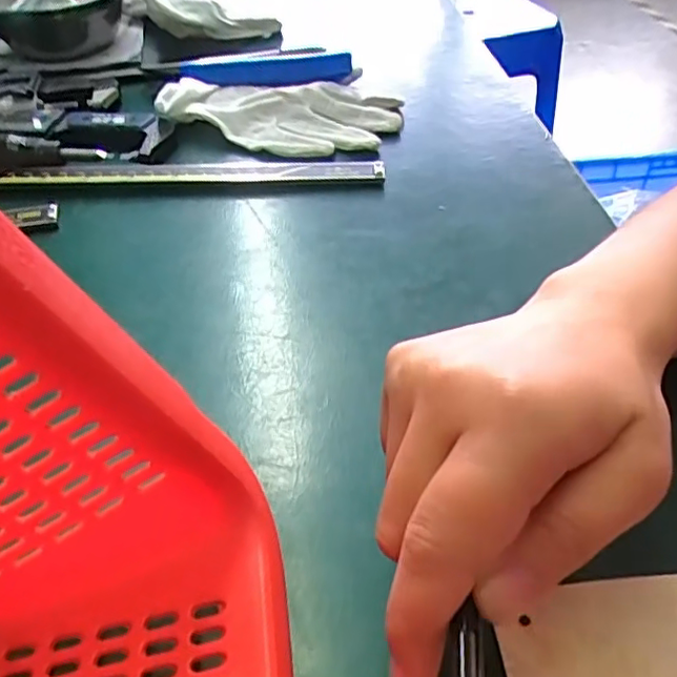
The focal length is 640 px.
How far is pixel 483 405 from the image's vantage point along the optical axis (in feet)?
0.508

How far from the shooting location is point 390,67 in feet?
2.574

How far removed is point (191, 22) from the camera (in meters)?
0.458

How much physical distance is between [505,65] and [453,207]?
2.993 ft

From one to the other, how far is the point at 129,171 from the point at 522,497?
0.993 ft

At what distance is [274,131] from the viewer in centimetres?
39.5

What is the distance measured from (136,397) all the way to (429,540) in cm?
8.4

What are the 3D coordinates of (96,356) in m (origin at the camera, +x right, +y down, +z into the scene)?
(-0.060, 0.005, 0.157)

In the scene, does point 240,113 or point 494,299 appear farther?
point 240,113

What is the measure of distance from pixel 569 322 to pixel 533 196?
190mm

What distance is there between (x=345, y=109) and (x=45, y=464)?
0.304 meters

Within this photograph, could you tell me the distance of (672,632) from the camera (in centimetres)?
18.9

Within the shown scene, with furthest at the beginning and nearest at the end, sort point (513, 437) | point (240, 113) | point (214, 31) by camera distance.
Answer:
point (214, 31), point (240, 113), point (513, 437)

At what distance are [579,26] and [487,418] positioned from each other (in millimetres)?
2133

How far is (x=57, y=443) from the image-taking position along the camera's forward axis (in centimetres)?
17.0

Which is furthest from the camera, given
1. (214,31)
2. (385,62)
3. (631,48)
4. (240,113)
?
(631,48)

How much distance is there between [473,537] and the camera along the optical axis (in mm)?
145

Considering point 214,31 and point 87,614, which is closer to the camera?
point 87,614

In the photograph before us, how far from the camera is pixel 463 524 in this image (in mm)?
146

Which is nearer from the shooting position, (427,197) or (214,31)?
(427,197)

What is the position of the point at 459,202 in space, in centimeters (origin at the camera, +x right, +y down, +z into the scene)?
(6.7, -7.5, 35.4)

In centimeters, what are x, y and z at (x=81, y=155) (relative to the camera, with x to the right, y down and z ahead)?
(-14.9, -10.6, 37.1)

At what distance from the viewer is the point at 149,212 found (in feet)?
1.157
